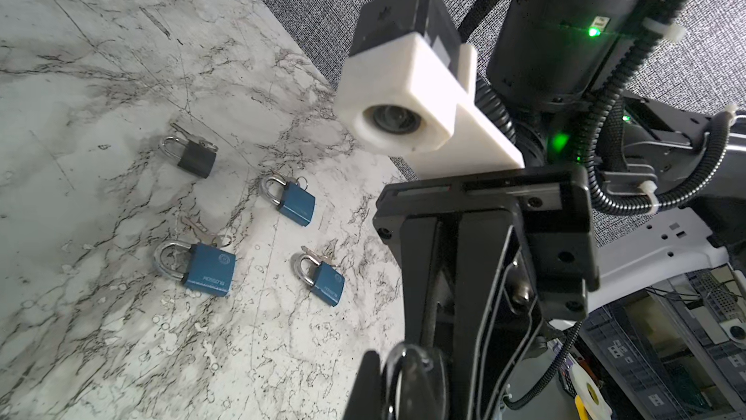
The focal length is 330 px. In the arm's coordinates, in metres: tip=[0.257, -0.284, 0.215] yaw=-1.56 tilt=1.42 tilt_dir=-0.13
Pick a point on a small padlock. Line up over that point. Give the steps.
Small padlock: at (210, 270)
Going straight down, the gripper lands at: (384, 372)
Offset right in the picture: about -0.015 m
Offset up in the picture: about 0.136 m
Picture right, in the arm's axes = (cos(yaw), sin(yaw)) = (cos(-1.56), sin(-1.56)) = (0.011, -1.000)
Picture up, in the arm's axes = (-sin(yaw), cos(yaw)) = (1.000, 0.011)
Move = offset right * picture right + offset up * picture up = -0.015 * (0.011, -1.000) + 0.136 * (1.000, 0.011) = (0.136, 0.016) m
Goal = tip + move = (0.257, -0.284) + (0.136, 0.016) = (0.393, -0.268) m
Length of the move = sqrt(0.136^2 + 0.016^2) = 0.137 m
Lined up before moving (within 0.02 m)? 0.137 >= 0.02, so no
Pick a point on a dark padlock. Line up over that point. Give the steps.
Dark padlock: at (196, 161)
Going straight down, the gripper lands at: (384, 372)
Offset right in the picture: about -0.069 m
Offset up in the picture: about 0.233 m
Picture right, in the arm's axes = (cos(yaw), sin(yaw)) = (cos(-1.56), sin(-1.56)) = (0.011, -1.000)
Picture up, in the arm's axes = (-sin(yaw), cos(yaw)) = (1.000, 0.011)
Move = offset right * picture right + offset up * picture up = -0.069 * (0.011, -1.000) + 0.233 * (1.000, 0.011) = (0.232, 0.072) m
Goal = tip + move = (0.257, -0.284) + (0.232, 0.072) = (0.489, -0.212) m
Length of the move = sqrt(0.232^2 + 0.072^2) = 0.243 m
Lined up before moving (within 0.02 m)? 0.243 >= 0.02, so no
